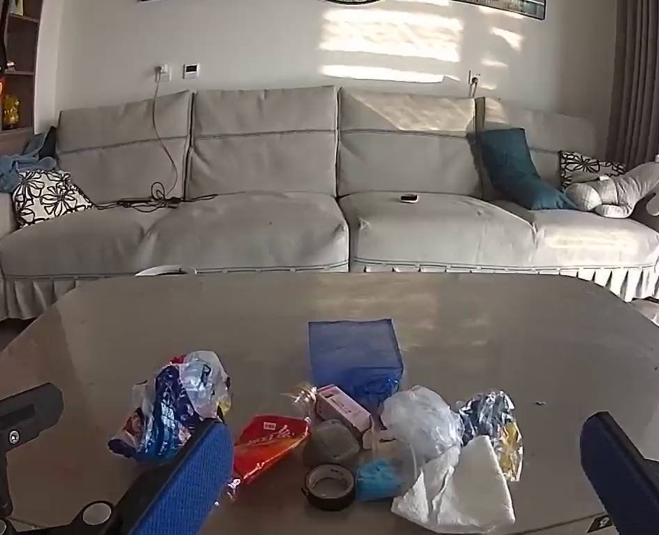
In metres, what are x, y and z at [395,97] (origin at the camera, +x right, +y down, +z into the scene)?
(0.313, -0.882, 2.087)

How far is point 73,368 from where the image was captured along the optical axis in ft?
1.83

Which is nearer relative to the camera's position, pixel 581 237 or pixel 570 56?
pixel 581 237

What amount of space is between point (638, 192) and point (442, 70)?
1271mm

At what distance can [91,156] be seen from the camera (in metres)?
1.99

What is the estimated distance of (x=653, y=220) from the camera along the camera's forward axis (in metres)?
1.65

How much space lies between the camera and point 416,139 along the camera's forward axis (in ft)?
6.75

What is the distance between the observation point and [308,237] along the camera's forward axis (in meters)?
1.51

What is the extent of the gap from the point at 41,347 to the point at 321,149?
165.5 cm

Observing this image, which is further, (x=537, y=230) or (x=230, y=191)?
(x=230, y=191)

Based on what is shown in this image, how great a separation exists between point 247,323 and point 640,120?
2.58 meters

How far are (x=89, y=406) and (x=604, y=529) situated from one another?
25.03 inches

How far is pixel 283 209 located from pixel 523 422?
1.27 metres

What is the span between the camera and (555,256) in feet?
5.12

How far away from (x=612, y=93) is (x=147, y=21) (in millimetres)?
2936

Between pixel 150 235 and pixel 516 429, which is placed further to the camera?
pixel 150 235

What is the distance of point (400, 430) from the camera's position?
38.9 cm

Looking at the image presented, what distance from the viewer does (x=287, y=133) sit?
6.716 feet

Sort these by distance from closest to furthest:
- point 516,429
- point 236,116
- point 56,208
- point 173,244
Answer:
point 516,429 → point 173,244 → point 56,208 → point 236,116

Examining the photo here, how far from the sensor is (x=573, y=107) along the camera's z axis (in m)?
2.29

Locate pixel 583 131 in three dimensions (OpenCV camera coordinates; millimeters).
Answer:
(1461, -850, 2144)

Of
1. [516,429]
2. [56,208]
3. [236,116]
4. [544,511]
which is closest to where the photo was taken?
[544,511]

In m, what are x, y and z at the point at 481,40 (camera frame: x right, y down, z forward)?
(0.831, -1.370, 2.180)
